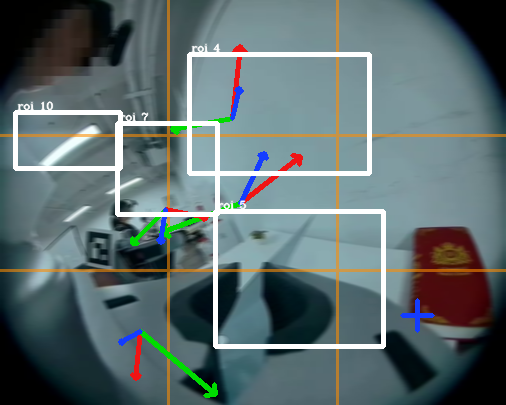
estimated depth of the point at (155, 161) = 255.5 cm
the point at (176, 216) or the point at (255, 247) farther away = the point at (176, 216)
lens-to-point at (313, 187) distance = 42.2 cm
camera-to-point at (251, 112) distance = 48.3 cm
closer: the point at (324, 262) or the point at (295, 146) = the point at (324, 262)
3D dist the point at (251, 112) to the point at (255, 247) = 69.1 cm
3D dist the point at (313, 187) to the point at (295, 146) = 16.9 cm
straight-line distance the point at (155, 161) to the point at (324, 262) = 381.1 cm
